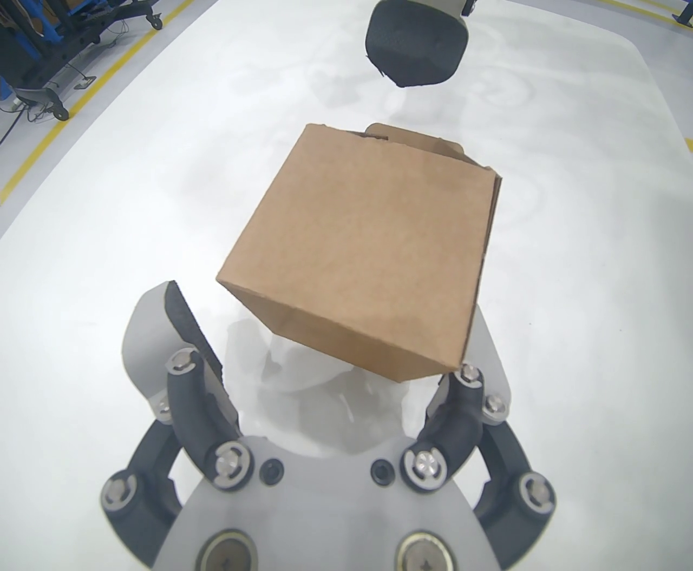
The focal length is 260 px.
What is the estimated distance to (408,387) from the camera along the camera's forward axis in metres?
0.145

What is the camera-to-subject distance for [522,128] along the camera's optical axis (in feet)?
0.728

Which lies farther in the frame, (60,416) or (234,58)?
(234,58)

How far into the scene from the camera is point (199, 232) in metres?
0.189

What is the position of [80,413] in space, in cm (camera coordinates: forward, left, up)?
(14.3, 15.0, -7.4)

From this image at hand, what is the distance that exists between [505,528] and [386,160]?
0.380ft

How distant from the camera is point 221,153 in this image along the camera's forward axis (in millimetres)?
219

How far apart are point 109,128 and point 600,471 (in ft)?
1.508

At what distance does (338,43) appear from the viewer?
0.908 feet

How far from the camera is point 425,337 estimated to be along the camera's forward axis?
2.87 inches

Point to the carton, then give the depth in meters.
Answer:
(367,243), 0.088 meters

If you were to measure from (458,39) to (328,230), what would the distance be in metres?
0.154

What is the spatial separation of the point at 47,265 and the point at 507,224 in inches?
13.60

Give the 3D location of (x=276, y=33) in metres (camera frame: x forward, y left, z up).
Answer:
(0.290, 0.064, 0.306)

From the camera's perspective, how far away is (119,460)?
13.4 cm

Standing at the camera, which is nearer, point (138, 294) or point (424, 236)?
point (424, 236)

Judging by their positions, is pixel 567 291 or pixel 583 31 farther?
pixel 583 31

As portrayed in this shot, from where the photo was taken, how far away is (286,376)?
0.150m
